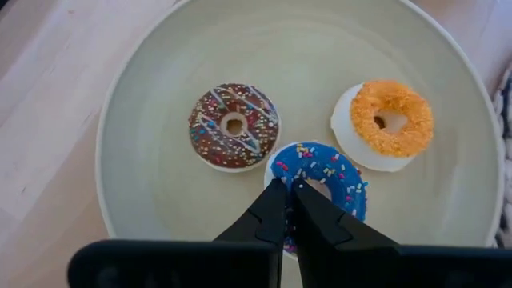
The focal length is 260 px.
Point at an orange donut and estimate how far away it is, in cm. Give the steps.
Location: (385, 95)
Edges: (357, 96), (428, 143)
Apparent size = sqrt((428 - 357)**2 + (143 - 96)**2) = 85 px
Physical size ~ 4.1 cm
Distance from the camera = focal length * physical size / apparent size = 260 * 4.1 / 85 = 12.5 cm
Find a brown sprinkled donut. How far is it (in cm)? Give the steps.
Location: (234, 148)
Edges: (203, 158), (265, 96)
Apparent size = sqrt((265 - 203)**2 + (158 - 96)**2) = 88 px
Physical size ~ 4.5 cm
Distance from the camera = focal length * physical size / apparent size = 260 * 4.5 / 88 = 13.3 cm
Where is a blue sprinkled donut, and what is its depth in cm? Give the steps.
Location: (312, 161)
Edges: (272, 156), (365, 190)
Apparent size = sqrt((365 - 272)**2 + (190 - 156)**2) = 99 px
Physical size ~ 4.1 cm
Distance from the camera = focal length * physical size / apparent size = 260 * 4.1 / 99 = 10.8 cm
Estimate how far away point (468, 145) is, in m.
0.132
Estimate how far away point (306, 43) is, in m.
0.156
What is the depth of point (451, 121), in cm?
13.7
